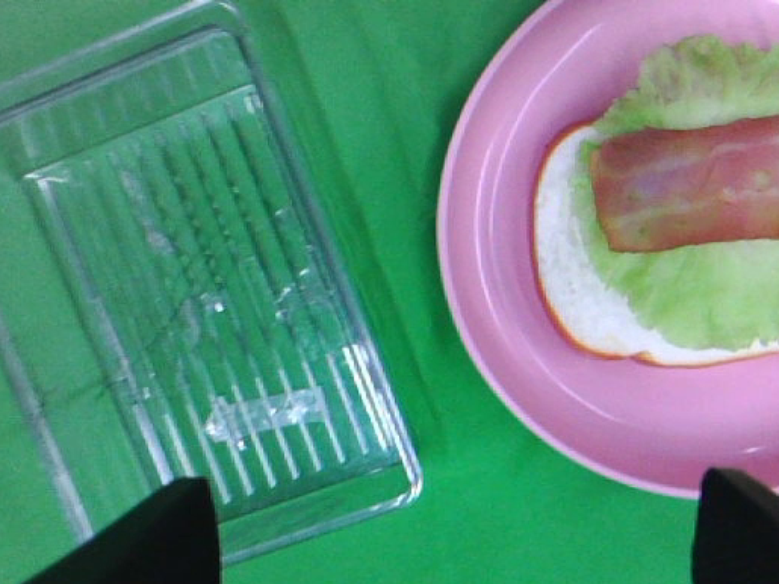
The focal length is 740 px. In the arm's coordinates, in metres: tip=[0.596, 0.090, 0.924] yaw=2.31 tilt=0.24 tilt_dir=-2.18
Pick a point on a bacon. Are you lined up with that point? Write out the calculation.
Bacon: pixel (760, 168)
Going straight down, the gripper lands at: (468, 358)
Error right in the picture ≈ 0.105 m
Error up in the picture ≈ 0.074 m
Picture right, in the arm's axes = (cos(yaw), sin(yaw)) = (cos(2.31), sin(2.31)) = (-0.674, 0.739)
Picture up, in the arm's axes = (-sin(yaw), cos(yaw)) = (-0.739, -0.674)
Move = error right · picture right + error up · picture up = 0.105 · (-0.674, 0.739) + 0.074 · (-0.739, -0.674) = (-0.125, 0.028) m
Target = tip + move = (0.596, 0.090) + (-0.125, 0.028) = (0.471, 0.118) m
Distance to move = √((-0.125)² + 0.028²) = 0.128 m
Lined up (within 0.02 m)? 0.128 ≥ 0.02, so no
